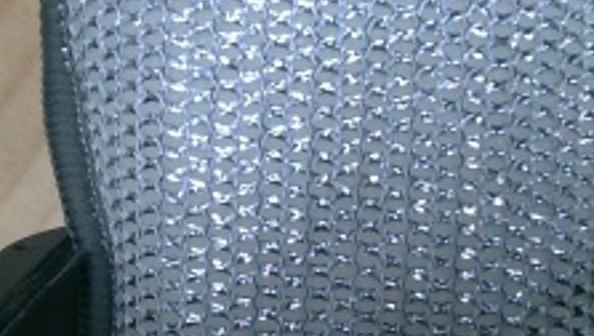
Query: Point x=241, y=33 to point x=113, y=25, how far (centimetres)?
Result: 1.7 centimetres.
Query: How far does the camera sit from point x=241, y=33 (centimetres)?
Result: 7.6 centimetres.
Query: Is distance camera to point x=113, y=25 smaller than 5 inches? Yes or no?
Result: Yes.
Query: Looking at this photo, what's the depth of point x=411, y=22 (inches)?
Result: 3.0 inches.
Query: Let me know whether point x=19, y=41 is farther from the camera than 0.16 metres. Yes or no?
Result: No.
